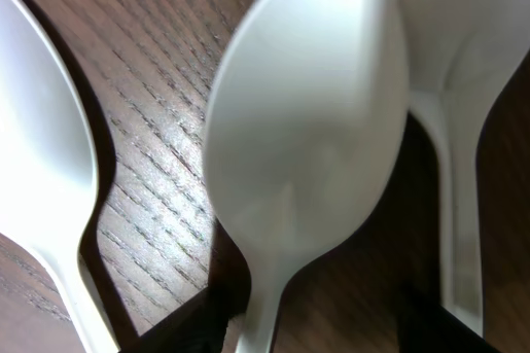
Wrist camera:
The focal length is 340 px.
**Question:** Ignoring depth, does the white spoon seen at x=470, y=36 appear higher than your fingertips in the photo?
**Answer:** yep

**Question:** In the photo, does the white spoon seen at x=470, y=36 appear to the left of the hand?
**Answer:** nope

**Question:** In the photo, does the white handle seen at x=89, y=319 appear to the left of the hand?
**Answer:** yep

